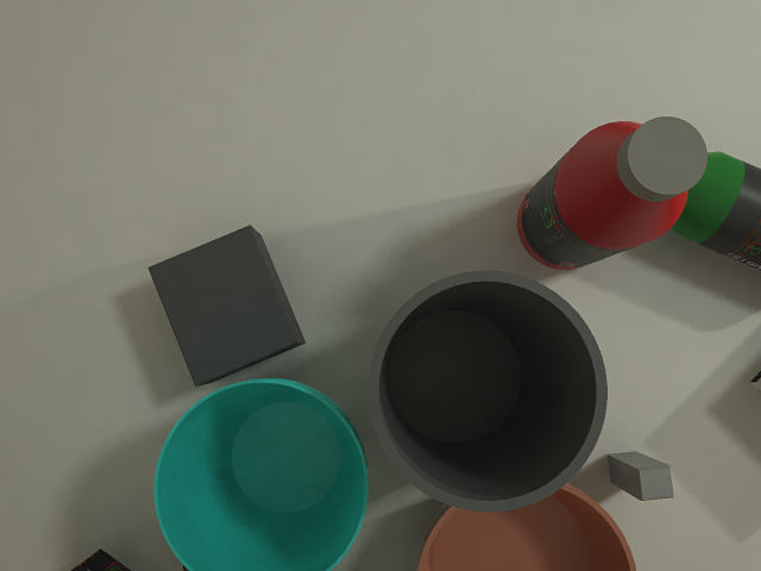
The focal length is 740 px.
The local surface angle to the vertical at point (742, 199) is 85°.
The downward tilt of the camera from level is 85°.
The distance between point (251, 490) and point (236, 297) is 0.111 meters.
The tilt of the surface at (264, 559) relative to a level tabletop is 82°.
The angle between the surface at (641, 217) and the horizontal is 65°.
